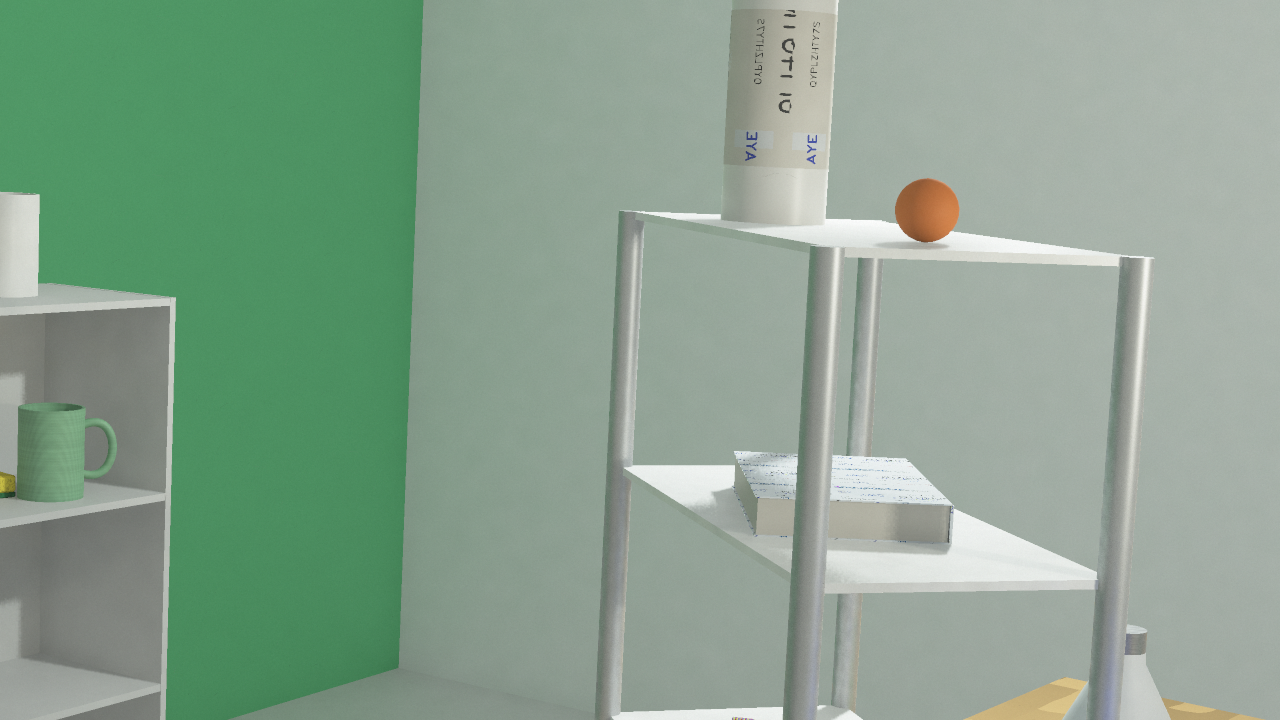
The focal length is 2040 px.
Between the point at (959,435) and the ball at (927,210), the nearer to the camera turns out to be the ball at (927,210).
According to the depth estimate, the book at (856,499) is 1.32 m from the camera.
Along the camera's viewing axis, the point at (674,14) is 4.61 m out.
